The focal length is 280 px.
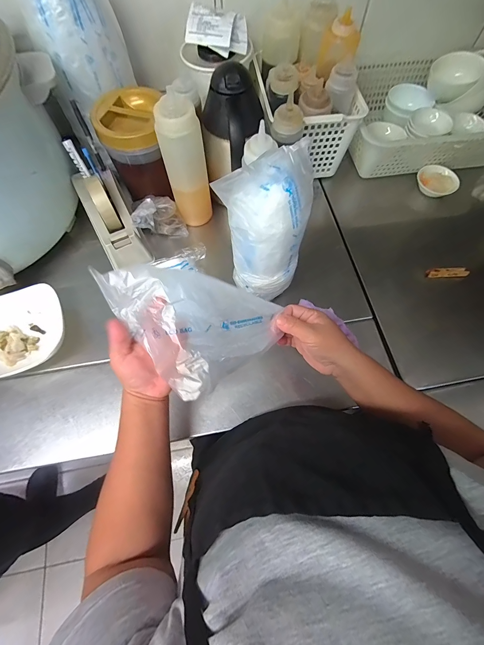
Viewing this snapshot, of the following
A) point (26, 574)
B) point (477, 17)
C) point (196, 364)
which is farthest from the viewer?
point (26, 574)

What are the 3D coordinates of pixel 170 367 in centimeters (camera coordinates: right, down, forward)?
(-7.7, 4.9, 30.5)

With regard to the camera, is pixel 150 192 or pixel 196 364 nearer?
pixel 196 364

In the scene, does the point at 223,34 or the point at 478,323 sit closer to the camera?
the point at 223,34

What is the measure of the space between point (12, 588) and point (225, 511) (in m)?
1.36

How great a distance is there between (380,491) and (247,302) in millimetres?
225

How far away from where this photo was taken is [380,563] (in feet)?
0.51

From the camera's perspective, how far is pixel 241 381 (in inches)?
18.47

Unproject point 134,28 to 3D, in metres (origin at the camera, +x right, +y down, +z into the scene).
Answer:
(-0.211, -0.578, 0.552)

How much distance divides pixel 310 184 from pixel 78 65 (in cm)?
47.1

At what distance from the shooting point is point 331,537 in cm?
17.1

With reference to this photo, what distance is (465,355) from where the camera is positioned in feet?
2.49

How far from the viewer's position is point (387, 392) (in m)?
0.33

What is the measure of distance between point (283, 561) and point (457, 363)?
84.1 cm

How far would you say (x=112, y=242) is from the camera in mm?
480

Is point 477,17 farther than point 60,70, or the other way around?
point 477,17

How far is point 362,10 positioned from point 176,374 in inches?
33.38

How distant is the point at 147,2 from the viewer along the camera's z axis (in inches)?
20.72

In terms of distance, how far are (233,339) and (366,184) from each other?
589 millimetres

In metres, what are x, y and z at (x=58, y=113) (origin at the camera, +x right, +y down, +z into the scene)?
(-0.377, -0.431, 0.579)

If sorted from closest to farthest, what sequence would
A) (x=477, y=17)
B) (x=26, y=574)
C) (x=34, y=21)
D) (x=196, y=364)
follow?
(x=196, y=364) → (x=34, y=21) → (x=477, y=17) → (x=26, y=574)

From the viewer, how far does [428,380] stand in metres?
0.86

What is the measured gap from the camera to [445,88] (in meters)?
0.65
